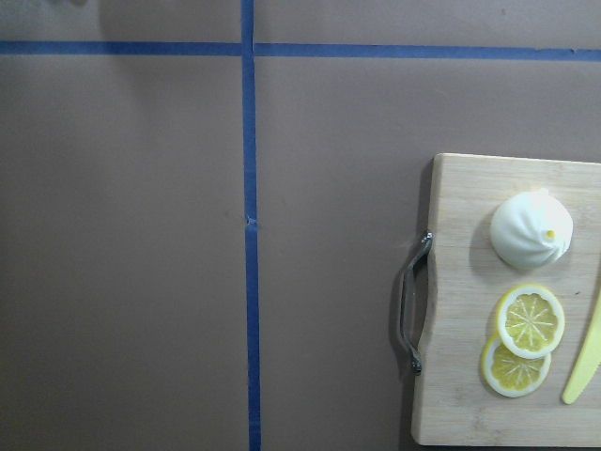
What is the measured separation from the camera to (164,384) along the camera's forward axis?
355 millimetres

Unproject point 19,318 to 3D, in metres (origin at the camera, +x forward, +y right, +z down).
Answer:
(0.343, -0.222, 0.072)

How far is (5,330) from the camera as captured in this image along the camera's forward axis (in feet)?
1.12

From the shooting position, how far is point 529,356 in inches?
13.75

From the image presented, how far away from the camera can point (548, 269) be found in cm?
35.5

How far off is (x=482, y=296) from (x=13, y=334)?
374mm

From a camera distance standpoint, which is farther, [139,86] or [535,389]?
[535,389]

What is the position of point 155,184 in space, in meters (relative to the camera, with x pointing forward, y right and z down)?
(0.343, -0.114, -0.034)

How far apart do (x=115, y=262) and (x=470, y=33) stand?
33.8cm

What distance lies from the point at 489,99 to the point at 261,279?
9.34 inches

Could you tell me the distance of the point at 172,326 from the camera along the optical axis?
352 millimetres

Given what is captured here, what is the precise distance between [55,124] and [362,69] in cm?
24.1

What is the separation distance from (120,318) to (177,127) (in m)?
0.16

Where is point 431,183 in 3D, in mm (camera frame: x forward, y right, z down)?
(356, 106, -36)

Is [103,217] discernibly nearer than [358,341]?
Yes

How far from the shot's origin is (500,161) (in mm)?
347

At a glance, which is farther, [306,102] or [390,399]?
[390,399]

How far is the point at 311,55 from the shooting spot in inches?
13.54

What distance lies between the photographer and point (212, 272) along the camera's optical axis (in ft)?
1.15

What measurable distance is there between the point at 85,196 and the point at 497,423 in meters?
0.38

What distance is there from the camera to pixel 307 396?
0.36 m
